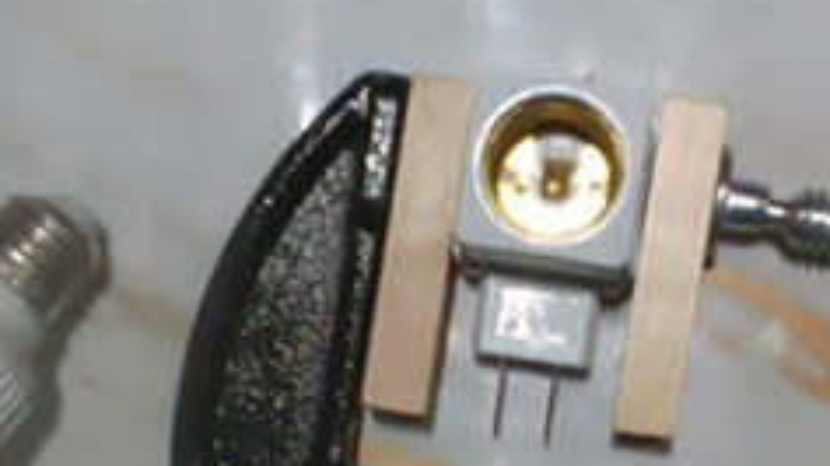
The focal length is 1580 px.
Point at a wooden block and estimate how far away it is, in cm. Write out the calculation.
Pixel: (407, 345)
Opposite edges: (396, 415), (448, 79)
Apparent size = sqrt((448 - 396)^2 + (415 - 79)^2) = 340 px
Physical size: about 7.5 cm
Distance = focal length * physical size / apparent size = 1580 * 7.5 / 340 = 34.9 cm
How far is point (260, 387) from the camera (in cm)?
36.2
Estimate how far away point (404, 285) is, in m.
0.35
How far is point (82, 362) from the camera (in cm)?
37.9
